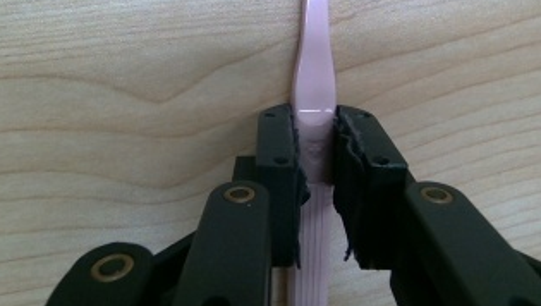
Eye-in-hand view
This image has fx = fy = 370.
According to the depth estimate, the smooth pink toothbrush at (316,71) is 0.095 m from the camera.
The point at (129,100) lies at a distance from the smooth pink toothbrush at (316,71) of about 0.051 m.
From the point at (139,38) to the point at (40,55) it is 0.026 m.
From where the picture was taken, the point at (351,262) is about 0.111 m away.
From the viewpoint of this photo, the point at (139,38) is 0.097 m away.
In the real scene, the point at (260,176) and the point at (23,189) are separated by 0.072 m, point to point.
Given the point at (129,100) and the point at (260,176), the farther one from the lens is the point at (129,100).
